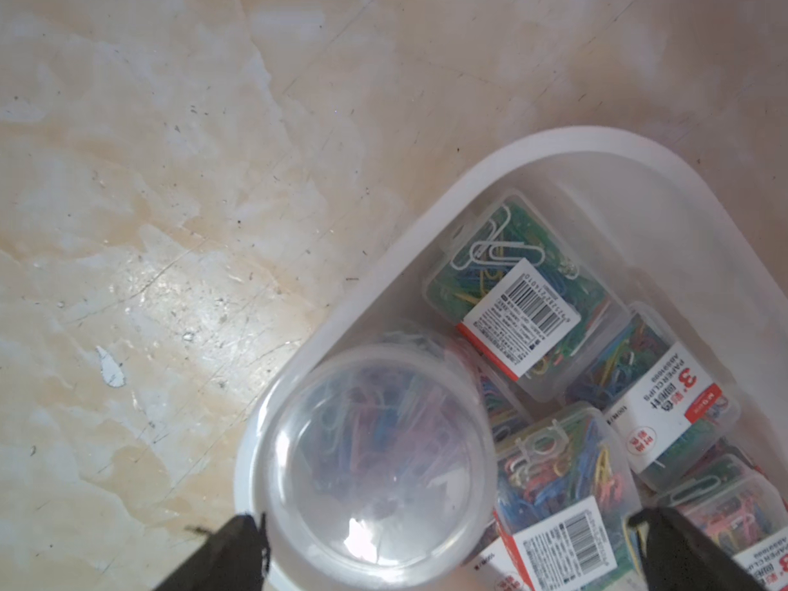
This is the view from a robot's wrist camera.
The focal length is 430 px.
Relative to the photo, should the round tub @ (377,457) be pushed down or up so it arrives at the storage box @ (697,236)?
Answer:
up
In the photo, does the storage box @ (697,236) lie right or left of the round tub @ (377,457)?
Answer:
right
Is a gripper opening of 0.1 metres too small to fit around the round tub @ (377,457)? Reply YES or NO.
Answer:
NO
